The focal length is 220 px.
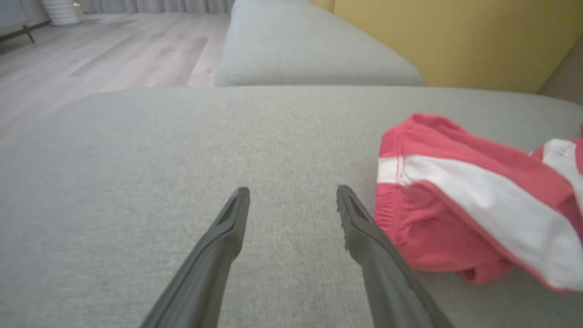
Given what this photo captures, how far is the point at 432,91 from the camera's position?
382mm

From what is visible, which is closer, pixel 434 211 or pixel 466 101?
pixel 434 211

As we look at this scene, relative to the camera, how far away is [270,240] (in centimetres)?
16.0

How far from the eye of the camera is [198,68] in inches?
56.09

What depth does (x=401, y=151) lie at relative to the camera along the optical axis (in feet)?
0.488

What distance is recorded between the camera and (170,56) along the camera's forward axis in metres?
1.566

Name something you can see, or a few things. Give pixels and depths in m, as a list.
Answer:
- folded garment (432,236): 0.130 m

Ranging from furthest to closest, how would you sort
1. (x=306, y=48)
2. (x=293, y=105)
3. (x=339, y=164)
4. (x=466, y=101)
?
1. (x=306, y=48)
2. (x=466, y=101)
3. (x=293, y=105)
4. (x=339, y=164)

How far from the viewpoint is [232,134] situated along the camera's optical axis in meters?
0.248

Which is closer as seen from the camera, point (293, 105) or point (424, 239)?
point (424, 239)

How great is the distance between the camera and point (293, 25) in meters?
0.756

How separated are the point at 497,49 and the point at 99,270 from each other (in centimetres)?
78.5

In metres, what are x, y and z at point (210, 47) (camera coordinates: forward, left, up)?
(1.763, 0.649, 1.020)

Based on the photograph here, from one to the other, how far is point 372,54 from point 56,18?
335.0 centimetres

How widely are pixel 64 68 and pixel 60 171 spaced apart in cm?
182.4

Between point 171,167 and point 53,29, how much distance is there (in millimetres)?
3337

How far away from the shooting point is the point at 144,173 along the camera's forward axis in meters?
0.201

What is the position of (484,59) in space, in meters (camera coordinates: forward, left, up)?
(0.512, -0.464, 0.276)
